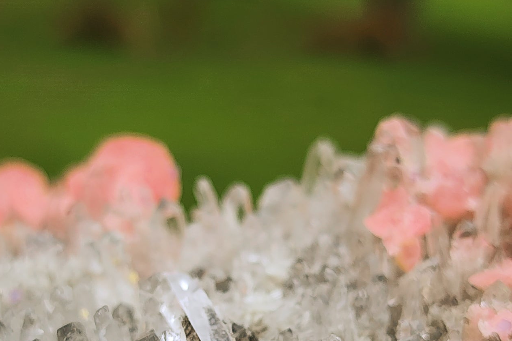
Order the small pink crystal at pixel column 123, row 180 and the surface at column 423, row 238 by distance to the camera: which is closest? Use a full sentence.

Between the surface at column 423, row 238 and the small pink crystal at pixel column 123, row 180, the nearer to the camera turns out to be the surface at column 423, row 238.

Quick one: depth of the pink mineral cluster at pixel column 78, row 191? A rough figure will do. Use a full sentence.

Judging by eye, the pink mineral cluster at pixel column 78, row 191 is 6 inches from the camera.

How far do you reckon the pink mineral cluster at pixel column 78, row 191 is from the surface at column 440, row 340? A rough figure will do. Use a full sentence.

The straight-line distance between the pink mineral cluster at pixel column 78, row 191 and the surface at column 440, row 340 is 3 inches.

The surface at column 440, row 340 — depth? A rough figure will do. Use a full sentence.

The estimated depth of the surface at column 440, row 340 from the camera is 5 inches.

depth of the surface at column 128, row 221
A rough figure will do. Use a full sentence.

The distance from the camera to the surface at column 128, row 221 comes out to 6 inches.

what is distance of the surface at column 494, row 177 to the camera
A rough figure will do. Use a full sentence.

The surface at column 494, row 177 sits 5 inches from the camera.

